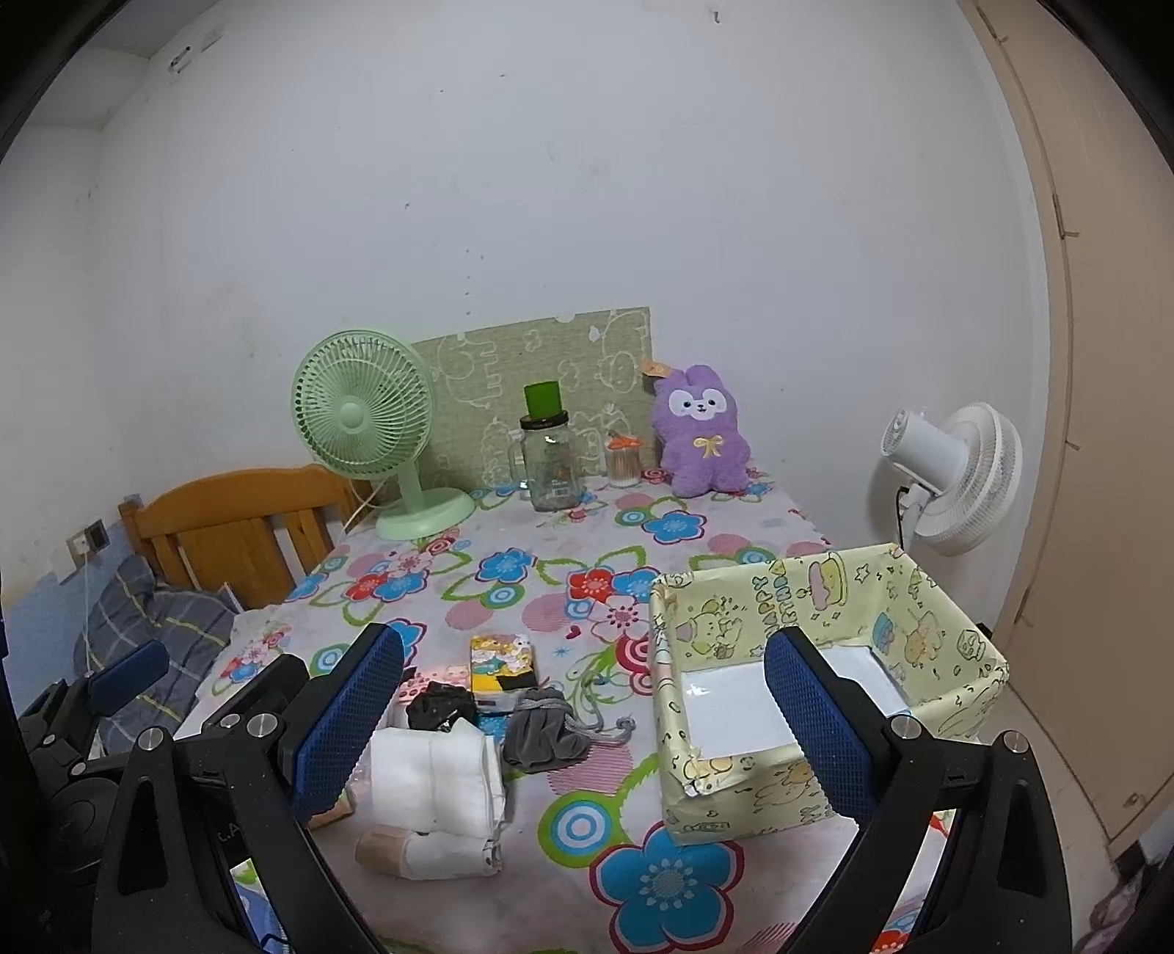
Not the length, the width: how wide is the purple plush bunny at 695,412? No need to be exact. 12 cm
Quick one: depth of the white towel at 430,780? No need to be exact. 23 cm
